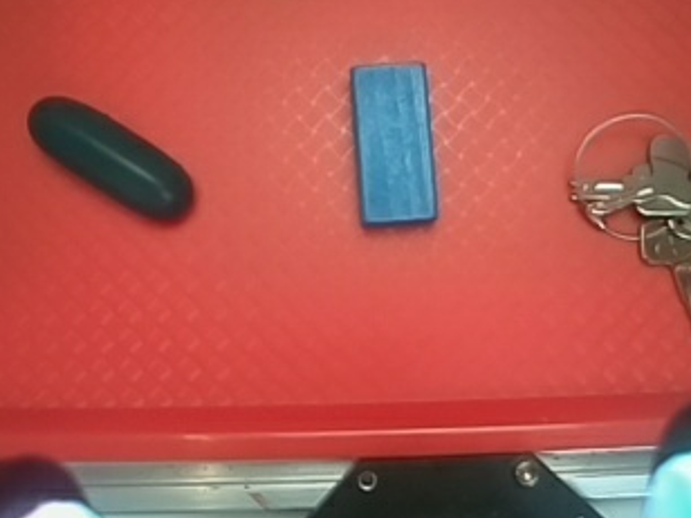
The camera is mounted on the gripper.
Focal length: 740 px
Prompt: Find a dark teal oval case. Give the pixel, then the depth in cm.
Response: x=113, y=160, 28 cm

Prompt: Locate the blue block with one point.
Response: x=395, y=140

